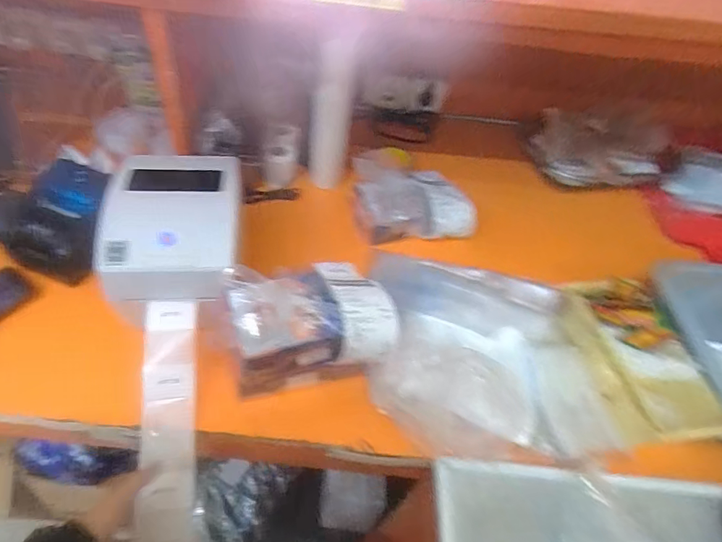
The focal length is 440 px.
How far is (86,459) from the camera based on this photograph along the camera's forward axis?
0.867m

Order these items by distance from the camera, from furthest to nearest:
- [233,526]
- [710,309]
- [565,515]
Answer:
[233,526] > [710,309] > [565,515]

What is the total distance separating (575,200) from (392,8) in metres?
0.620

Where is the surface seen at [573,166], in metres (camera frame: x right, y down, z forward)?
(0.404, -0.200, 0.886)

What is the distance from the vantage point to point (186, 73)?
0.790 meters

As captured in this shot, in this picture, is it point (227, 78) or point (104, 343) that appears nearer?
point (104, 343)

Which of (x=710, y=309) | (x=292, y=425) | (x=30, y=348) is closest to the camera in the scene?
(x=292, y=425)

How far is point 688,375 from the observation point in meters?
0.584

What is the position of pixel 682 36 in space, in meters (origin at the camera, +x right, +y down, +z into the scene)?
(0.337, -0.248, 0.499)

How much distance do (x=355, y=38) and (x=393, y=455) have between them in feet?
1.827

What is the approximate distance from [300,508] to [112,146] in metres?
0.955

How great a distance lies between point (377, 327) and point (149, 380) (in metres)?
0.303

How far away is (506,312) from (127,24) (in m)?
0.847

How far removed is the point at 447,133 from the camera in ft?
3.223

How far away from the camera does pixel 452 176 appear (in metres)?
1.021

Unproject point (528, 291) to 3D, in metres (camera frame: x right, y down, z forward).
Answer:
(0.265, 0.032, 0.733)

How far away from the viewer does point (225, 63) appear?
2.439 ft

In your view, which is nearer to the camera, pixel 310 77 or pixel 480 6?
pixel 480 6

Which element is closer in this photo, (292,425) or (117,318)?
(292,425)

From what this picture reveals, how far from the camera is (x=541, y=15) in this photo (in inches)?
19.28

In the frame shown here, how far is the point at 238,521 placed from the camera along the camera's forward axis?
1.011m

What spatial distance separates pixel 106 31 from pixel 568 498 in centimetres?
111.2

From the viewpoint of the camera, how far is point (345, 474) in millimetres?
979
